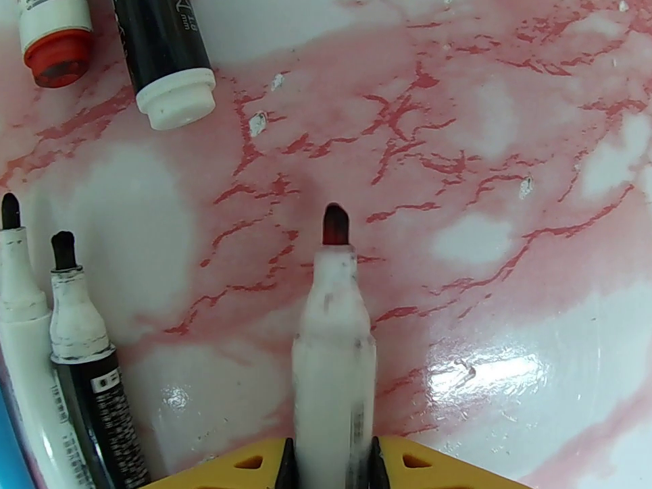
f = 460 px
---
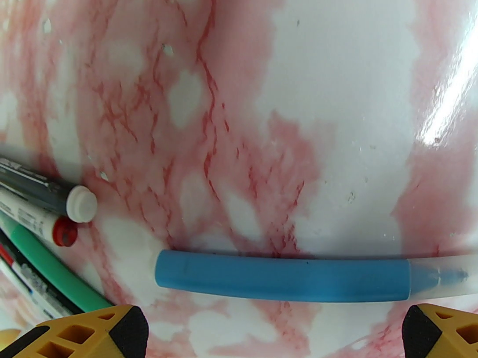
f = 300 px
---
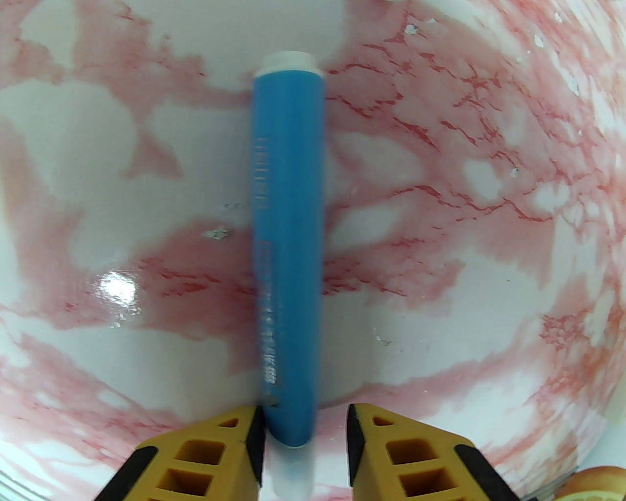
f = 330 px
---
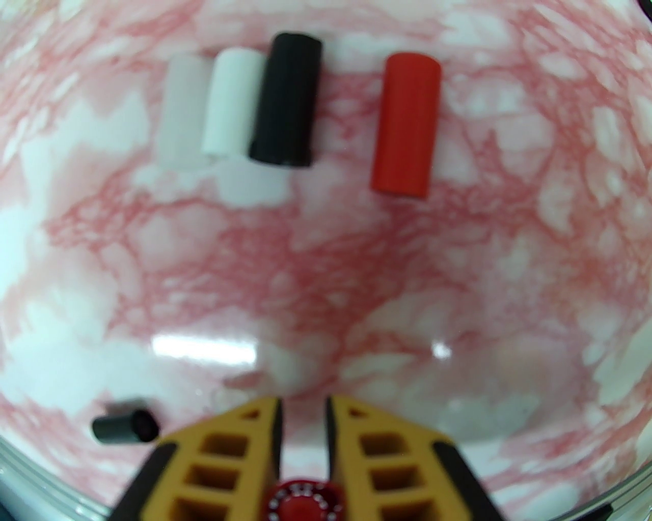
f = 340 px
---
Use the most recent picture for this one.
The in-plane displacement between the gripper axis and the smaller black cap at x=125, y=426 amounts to 2.9in to the left and 1.0in down.
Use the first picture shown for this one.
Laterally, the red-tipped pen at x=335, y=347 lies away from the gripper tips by 0.2in to the right.
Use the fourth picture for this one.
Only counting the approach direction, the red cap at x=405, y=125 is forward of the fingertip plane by 1.0in.
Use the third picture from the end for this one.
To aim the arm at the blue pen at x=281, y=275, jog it 0.3in to the right and 0.4in up.
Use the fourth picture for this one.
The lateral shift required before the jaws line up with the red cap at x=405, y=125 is 0.9in to the right.
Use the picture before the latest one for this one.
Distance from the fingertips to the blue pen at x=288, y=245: 2.1in.
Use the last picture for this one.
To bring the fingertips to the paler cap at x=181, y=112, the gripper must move 1.7in to the left, 3.1in up and 1.9in forward.
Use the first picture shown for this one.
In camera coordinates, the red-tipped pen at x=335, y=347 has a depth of 3.1in.
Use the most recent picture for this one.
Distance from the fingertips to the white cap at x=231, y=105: 3.5in.
